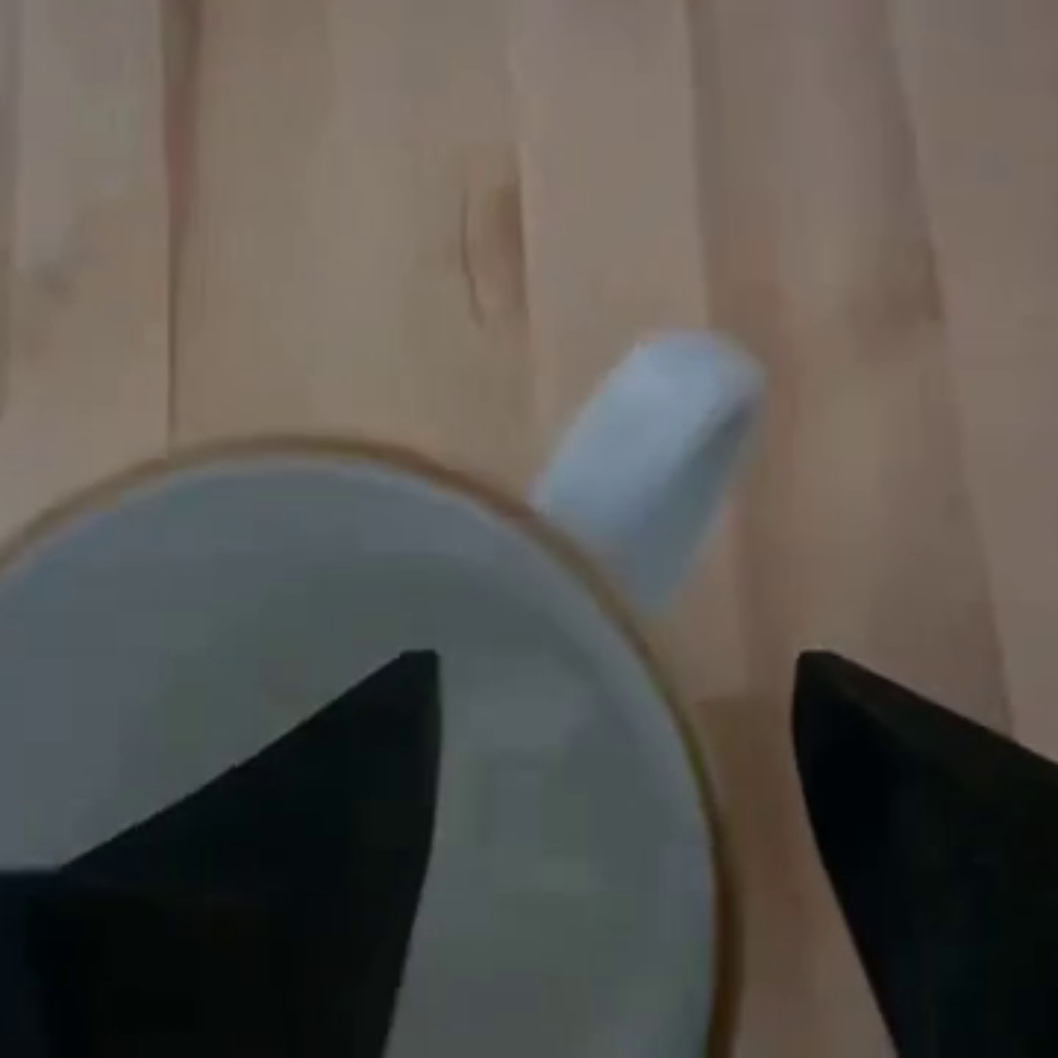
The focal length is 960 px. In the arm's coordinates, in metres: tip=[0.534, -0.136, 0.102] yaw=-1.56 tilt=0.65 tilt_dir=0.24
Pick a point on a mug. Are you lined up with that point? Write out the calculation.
Mug: pixel (198, 601)
Spot straight below the gripper: (676, 755)
Gap right in the image ≈ -0.051 m
Gap up in the image ≈ 0.012 m
Image right, in the arm's axes = (cos(yaw), sin(yaw)) = (cos(-1.56), sin(-1.56)) = (0.011, -1.000)
Image up, in the arm's axes = (-sin(yaw), cos(yaw)) = (1.000, 0.011)
Move = gap right · image right + gap up · image up = -0.051 · (0.011, -1.000) + 0.012 · (1.000, 0.011) = (0.011, 0.051) m
Target = tip + move = (0.534, -0.136) + (0.011, 0.051) = (0.545, -0.085) m
Distance to move = √(0.011² + 0.051²) = 0.052 m
Lined up (within 0.02 m)? 0.052 ≥ 0.02, so no
